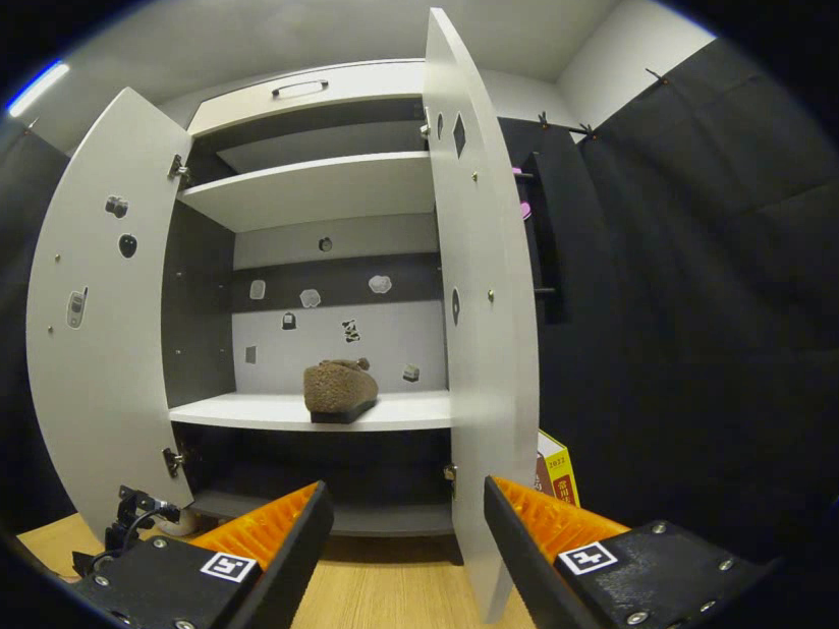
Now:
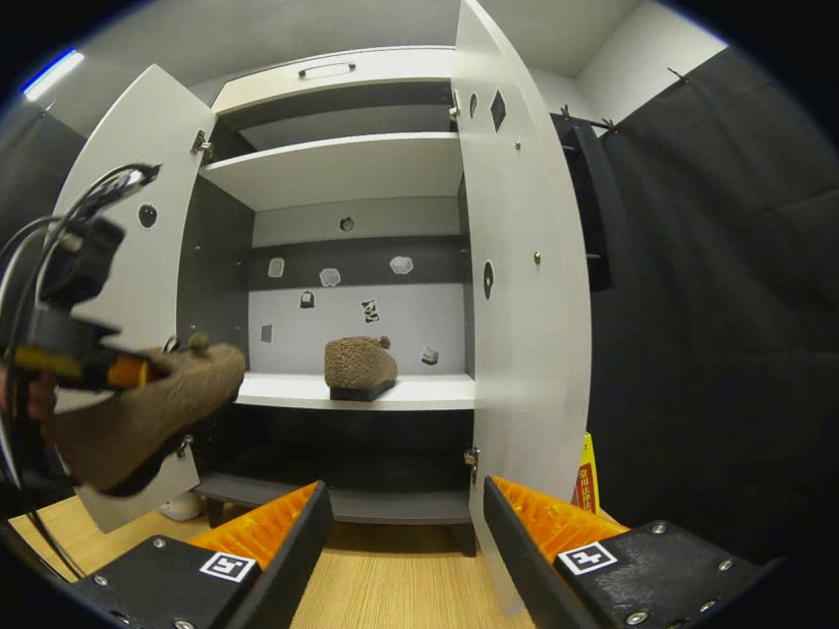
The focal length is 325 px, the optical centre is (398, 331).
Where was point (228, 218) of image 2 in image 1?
[209, 241]
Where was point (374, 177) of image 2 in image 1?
[349, 198]
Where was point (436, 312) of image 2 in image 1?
[415, 330]
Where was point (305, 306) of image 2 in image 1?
[287, 328]
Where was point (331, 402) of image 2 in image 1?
[312, 425]
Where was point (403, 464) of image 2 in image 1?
[389, 479]
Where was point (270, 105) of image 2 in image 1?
[245, 126]
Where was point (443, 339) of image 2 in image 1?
[423, 356]
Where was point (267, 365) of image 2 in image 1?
[252, 386]
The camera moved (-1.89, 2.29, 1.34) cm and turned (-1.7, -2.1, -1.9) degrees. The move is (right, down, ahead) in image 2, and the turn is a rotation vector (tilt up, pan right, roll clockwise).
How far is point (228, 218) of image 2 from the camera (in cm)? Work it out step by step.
Same point in image 1: (209, 241)
Lens distortion: too large to triangulate
Depth by eye: about 60.3 cm
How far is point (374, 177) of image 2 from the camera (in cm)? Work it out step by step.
Same point in image 1: (349, 198)
Lens distortion: too large to triangulate
Depth by eye: about 59.6 cm
